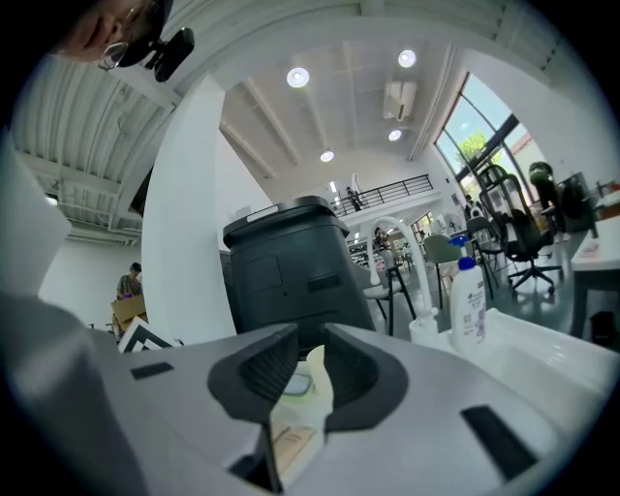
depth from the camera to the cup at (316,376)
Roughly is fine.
25 centimeters.
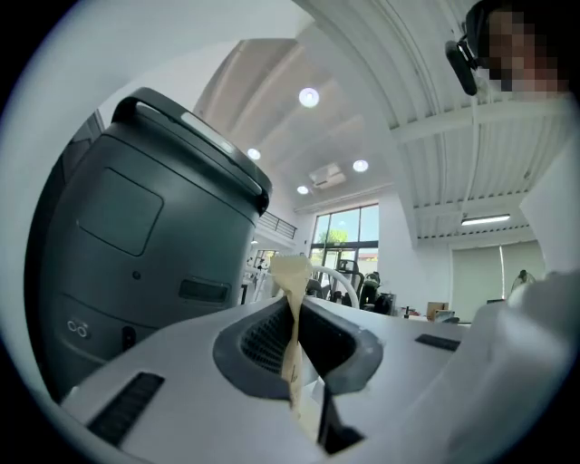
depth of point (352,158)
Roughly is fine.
414 centimeters.
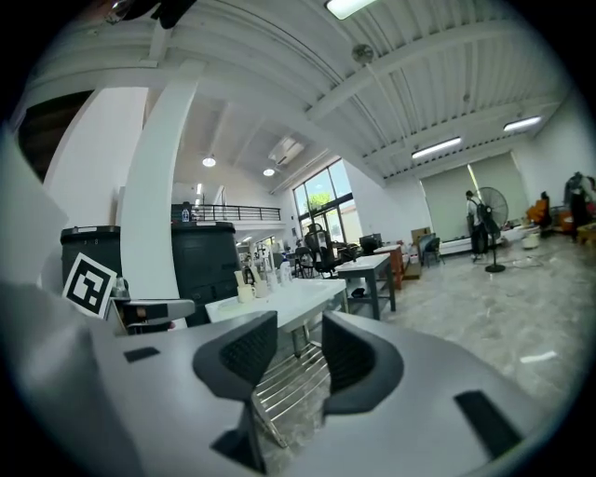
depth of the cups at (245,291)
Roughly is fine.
75 centimeters.
